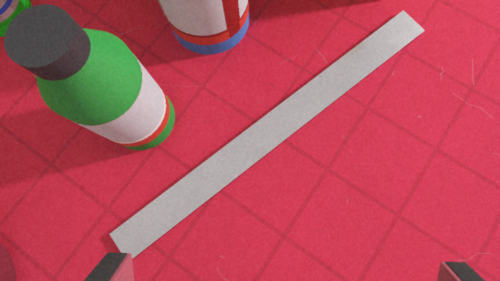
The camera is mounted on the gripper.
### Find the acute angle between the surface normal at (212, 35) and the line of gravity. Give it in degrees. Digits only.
90

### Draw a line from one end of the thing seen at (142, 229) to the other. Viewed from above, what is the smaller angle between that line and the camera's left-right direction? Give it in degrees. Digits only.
38

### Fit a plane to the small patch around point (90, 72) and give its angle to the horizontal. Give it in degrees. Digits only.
61

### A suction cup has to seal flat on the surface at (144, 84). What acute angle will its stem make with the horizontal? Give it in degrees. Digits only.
0

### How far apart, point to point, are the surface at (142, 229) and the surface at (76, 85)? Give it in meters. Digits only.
0.117

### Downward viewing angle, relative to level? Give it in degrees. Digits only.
77

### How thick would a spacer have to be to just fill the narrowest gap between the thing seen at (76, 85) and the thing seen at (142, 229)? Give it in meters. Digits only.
0.034

